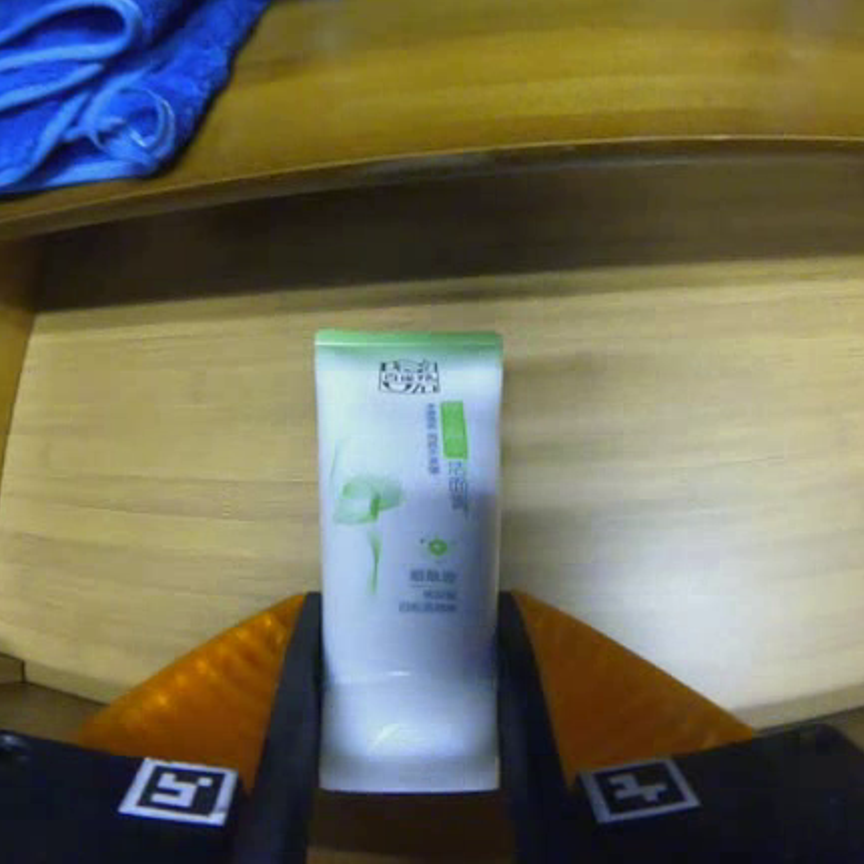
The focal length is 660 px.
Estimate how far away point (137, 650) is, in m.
0.260
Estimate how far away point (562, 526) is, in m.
0.250
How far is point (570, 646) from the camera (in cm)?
10.9
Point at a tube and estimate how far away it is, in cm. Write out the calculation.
Location: (407, 524)
Edge pixels: (321, 562), (498, 562)
Span in the image = 498 - 321 = 177 px
Actual span ≈ 3.5 cm
Depth = focal length × actual span / span in the image = 660 × 3.5 / 177 = 13.1 cm
